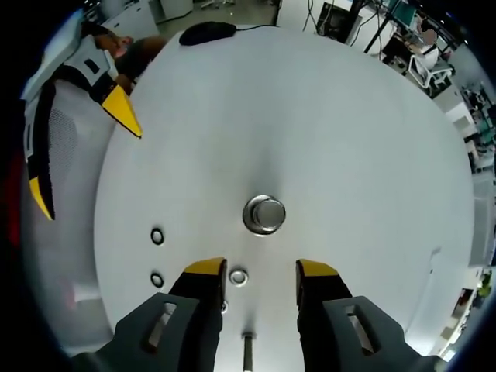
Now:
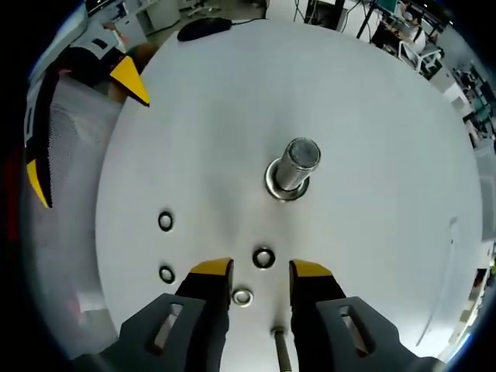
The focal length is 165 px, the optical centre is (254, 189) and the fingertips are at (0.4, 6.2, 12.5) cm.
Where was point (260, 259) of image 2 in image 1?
[235, 277]
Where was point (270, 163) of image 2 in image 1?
[251, 198]
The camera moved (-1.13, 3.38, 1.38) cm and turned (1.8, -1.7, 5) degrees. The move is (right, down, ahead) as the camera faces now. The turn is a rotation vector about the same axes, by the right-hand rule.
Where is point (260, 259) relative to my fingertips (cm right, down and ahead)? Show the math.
In image 1: (235, 277)
Lens distortion: too large to triangulate
Depth by eye ≈ 12.9 cm
Right of the camera ≈ 0.5 cm
Down from the camera ≈ 5.9 cm
From the fingertips = (right, down, depth) - fingertips = (0.5, 5.9, 12.9) - (0.4, 6.2, 12.5) = (0.1, -0.3, 0.4) cm
If I closed now, would that point be between the fingertips? yes
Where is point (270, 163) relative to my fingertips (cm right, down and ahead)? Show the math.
In image 1: (251, 198)
Lens distortion: small
Without the rotation = (251, 198) rotated by (-1.8, 1.7, -5) degrees = (257, 203)
Shift in y = 203 - 163 = 40 px
Pixels from centre = 203 - 189 = 14 px
Depth = (focal length × move down - pixels from centre × move ahead) / shift = (165 × 3.38 - 14 × 1.38) / 40 = (557.7 - 19.32) / 40 = 538.38 / 40 = 13.5 cm
Right of the camera = (x - centre x) × depth / focal length = (270 - 254) × 13.5 / 165 = 1.3 cm
Down from the camera = (y - centre y) × depth / focal length = (163 - 189) × 13.5 / 165 = -2.1 cm
From the fingertips = (right, down, depth) - fingertips = (1.3, -2.1, 13.5) - (0.4, 6.2, 12.5) = (0.9, -8.3, 1.0) cm
If I closed now, would that point be between the fingertips? no
